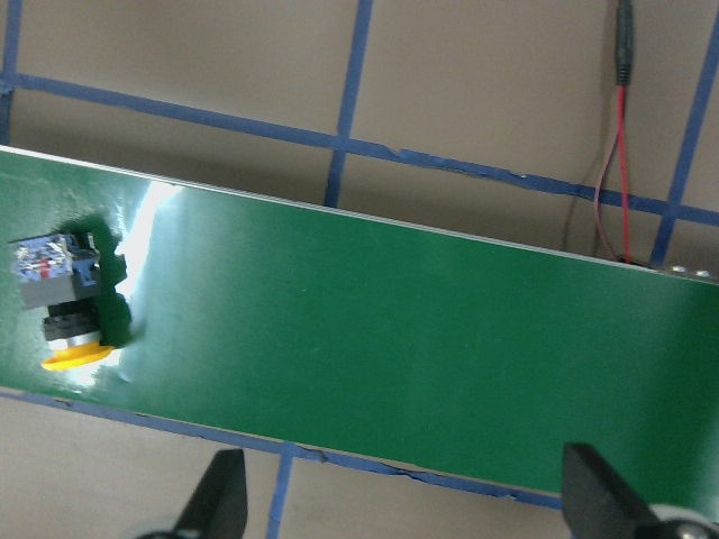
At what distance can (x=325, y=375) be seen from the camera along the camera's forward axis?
1.064 ft

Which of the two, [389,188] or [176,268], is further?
[389,188]

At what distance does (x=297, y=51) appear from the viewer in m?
0.36

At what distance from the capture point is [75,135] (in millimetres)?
377

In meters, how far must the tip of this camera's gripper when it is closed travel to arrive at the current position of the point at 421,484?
0.28

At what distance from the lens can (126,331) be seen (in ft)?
1.07

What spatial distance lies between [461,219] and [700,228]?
6.64 inches

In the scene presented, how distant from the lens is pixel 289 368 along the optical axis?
1.065 ft

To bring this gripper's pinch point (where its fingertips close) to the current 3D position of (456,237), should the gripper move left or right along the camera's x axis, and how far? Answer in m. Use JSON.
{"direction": "right", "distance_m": 0.044}

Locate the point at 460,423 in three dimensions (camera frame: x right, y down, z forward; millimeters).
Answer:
(61, 96, 326)

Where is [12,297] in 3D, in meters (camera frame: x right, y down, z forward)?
(-0.220, 0.017, 0.328)

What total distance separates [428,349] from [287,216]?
0.385ft

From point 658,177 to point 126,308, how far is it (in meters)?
0.37

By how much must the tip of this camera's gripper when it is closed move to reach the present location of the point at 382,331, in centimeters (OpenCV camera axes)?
(0.1, -2.0, 15.8)

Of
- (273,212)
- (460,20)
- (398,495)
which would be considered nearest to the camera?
(273,212)

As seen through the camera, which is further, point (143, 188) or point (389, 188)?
point (389, 188)

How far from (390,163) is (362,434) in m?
0.18

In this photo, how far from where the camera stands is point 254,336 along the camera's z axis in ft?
1.06

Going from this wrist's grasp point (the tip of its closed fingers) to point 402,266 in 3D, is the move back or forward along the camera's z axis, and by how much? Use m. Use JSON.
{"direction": "forward", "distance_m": 0.150}

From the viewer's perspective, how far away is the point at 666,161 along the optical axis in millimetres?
362

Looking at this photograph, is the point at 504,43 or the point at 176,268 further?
the point at 504,43

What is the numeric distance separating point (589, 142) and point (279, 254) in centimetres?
22.7

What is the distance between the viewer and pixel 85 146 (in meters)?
0.38

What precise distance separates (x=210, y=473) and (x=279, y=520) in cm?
33.5

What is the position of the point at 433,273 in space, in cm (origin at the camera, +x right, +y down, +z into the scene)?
(4.2, 0.2, 31.0)

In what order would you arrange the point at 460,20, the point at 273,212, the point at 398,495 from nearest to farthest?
1. the point at 273,212
2. the point at 460,20
3. the point at 398,495

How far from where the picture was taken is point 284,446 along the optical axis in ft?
1.36
